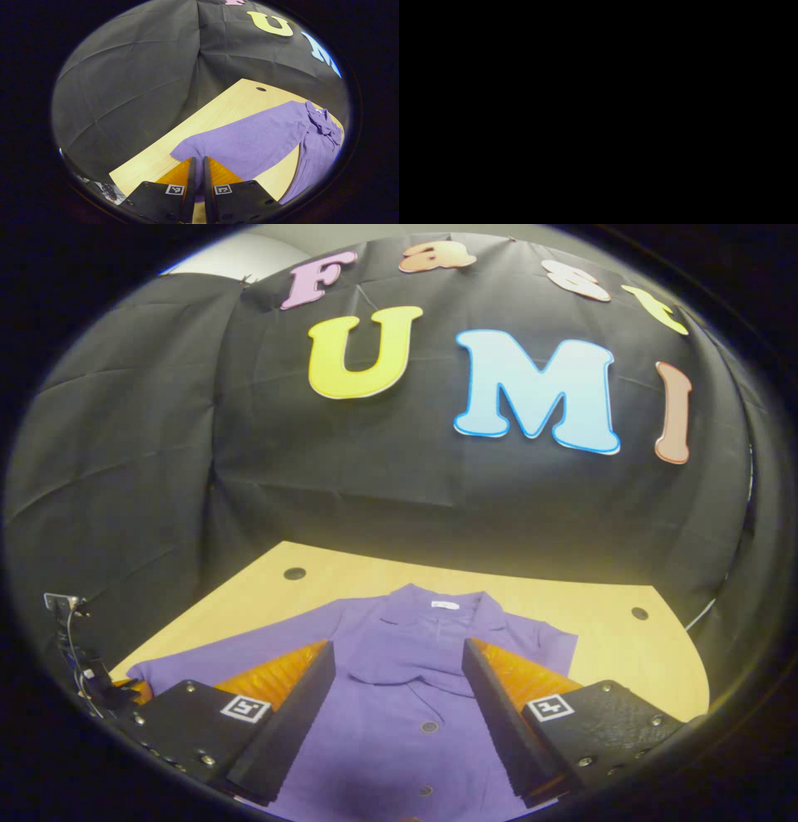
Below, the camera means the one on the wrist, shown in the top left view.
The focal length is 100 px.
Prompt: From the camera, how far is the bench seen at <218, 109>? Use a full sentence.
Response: The depth at the bench seen at <218, 109> is 0.304 m.

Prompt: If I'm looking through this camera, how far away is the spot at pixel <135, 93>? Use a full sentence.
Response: In camera coordinates, the spot at pixel <135, 93> has a depth of 0.504 m.

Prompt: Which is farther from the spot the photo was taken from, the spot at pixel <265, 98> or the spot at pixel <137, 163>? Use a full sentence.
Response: Measured from the camera, the farther of the spot at pixel <265, 98> and the spot at pixel <137, 163> is the spot at pixel <265, 98>.

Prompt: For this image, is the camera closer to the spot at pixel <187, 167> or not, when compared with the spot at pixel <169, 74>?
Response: yep

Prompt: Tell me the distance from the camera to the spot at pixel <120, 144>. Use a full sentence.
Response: From the viewpoint of this photo, the spot at pixel <120, 144> is 0.491 m away.

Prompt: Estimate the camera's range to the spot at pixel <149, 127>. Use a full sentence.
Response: The photo places the spot at pixel <149, 127> at a depth of 0.661 m.

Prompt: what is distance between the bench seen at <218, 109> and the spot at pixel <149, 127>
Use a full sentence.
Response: From the bench seen at <218, 109> to the spot at pixel <149, 127> it is 0.571 m.

